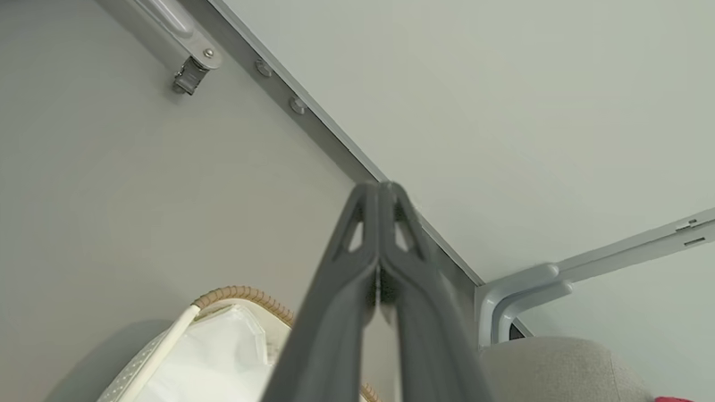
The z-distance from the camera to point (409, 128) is seventy-seven centimetres.
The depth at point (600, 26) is fifty-nine centimetres.
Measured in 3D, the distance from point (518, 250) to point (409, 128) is thirty-six centimetres.
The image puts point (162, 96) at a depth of sixty-three centimetres.
